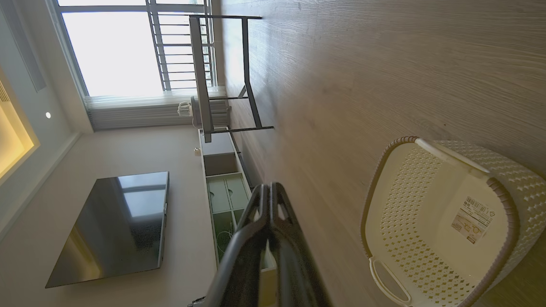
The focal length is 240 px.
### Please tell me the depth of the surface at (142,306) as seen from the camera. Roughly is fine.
About 57 in.

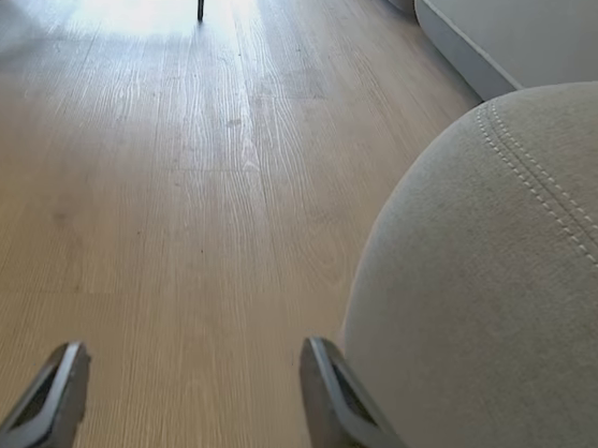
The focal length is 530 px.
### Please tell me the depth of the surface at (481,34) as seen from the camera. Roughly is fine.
About 43 in.

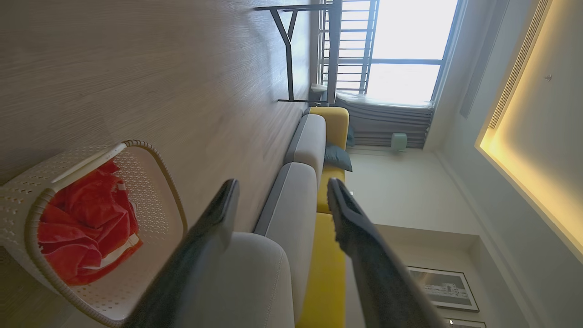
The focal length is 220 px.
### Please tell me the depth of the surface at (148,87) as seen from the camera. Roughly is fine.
About 22 in.

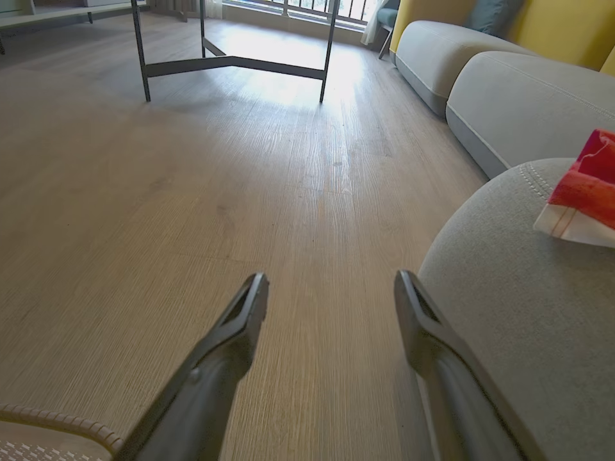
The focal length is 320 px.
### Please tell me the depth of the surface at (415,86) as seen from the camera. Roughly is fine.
About 67 in.

